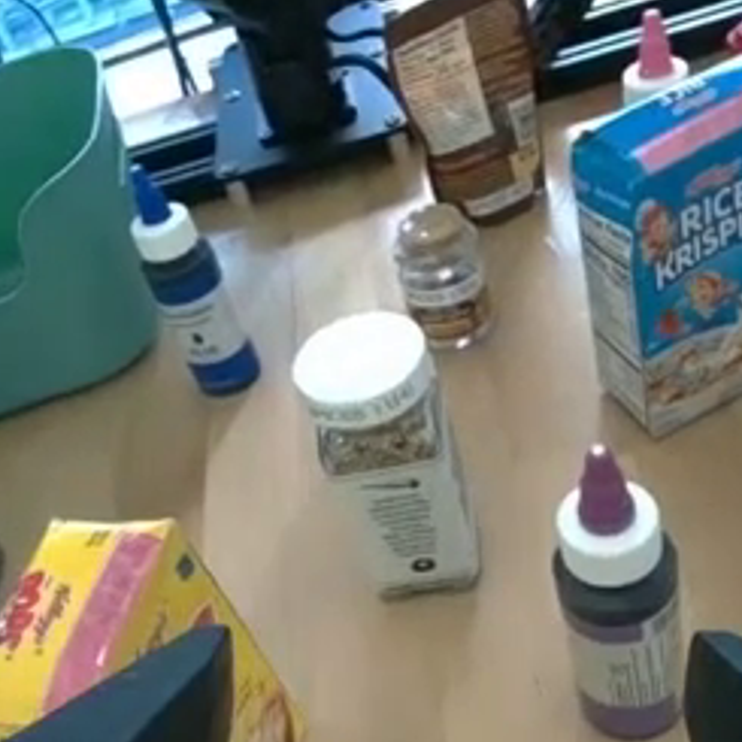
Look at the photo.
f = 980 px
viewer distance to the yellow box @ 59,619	25.3 centimeters
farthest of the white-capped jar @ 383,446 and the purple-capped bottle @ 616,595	the white-capped jar
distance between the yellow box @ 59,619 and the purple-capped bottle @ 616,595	14.9 centimeters
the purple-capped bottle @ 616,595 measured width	3.3 centimeters
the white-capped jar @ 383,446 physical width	4.4 centimeters
